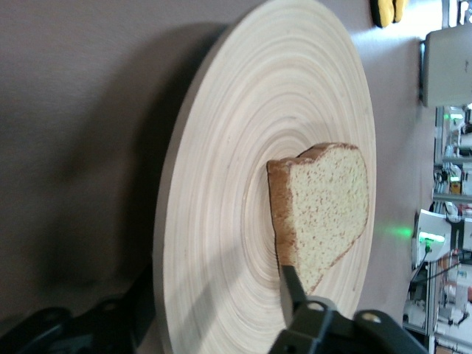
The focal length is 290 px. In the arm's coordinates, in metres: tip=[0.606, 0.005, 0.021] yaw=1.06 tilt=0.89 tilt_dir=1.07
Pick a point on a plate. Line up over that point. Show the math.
Plate: pixel (220, 222)
Spot straight below the gripper: (217, 287)
Error right in the image ≈ 0.005 m
Error up in the image ≈ 0.037 m
Image right, in the arm's axes = (cos(yaw), sin(yaw)) = (cos(1.06), sin(1.06)) = (0.489, 0.872)
Image up, in the arm's axes = (-sin(yaw), cos(yaw)) = (-0.872, 0.489)
Move = error right × image right + error up × image up = 0.005 × (0.489, 0.872) + 0.037 × (-0.872, 0.489) = (-0.030, 0.022) m
Goal = tip + move = (0.606, 0.005) + (-0.030, 0.022) = (0.576, 0.027) m
Length of the move = √((-0.030)² + 0.022²) = 0.037 m
Lined up before moving (within 0.02 m)? 0.037 ≥ 0.02, so no
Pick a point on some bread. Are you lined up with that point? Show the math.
Bread: pixel (327, 202)
Spot straight below the gripper: (217, 287)
Error right in the image ≈ 0.130 m
Error up in the image ≈ 0.034 m
Image right, in the arm's axes = (cos(yaw), sin(yaw)) = (cos(1.06), sin(1.06)) = (0.489, 0.872)
Image up, in the arm's axes = (-sin(yaw), cos(yaw)) = (-0.872, 0.489)
Move = error right × image right + error up × image up = 0.130 × (0.489, 0.872) + 0.034 × (-0.872, 0.489) = (0.034, 0.130) m
Goal = tip + move = (0.606, 0.005) + (0.034, 0.130) = (0.640, 0.135) m
Length of the move = √(0.034² + 0.130²) = 0.134 m
Lined up (within 0.02 m)? 0.134 ≥ 0.02, so no
